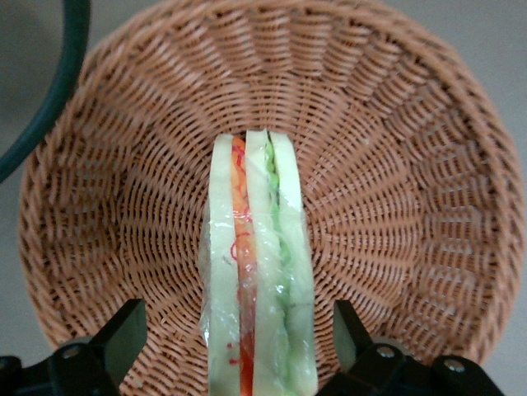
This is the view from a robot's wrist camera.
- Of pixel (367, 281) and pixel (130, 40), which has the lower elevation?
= pixel (367, 281)
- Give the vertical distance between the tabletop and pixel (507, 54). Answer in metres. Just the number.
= 0.000
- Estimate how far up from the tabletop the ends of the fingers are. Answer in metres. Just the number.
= 0.080
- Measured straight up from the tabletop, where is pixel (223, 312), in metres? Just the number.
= 0.106
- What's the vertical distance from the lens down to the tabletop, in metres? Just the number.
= 0.235
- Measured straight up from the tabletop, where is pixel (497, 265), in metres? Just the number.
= 0.059
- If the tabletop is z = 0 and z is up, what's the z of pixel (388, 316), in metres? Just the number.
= 0.017
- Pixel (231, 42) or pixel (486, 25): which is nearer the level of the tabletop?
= pixel (486, 25)
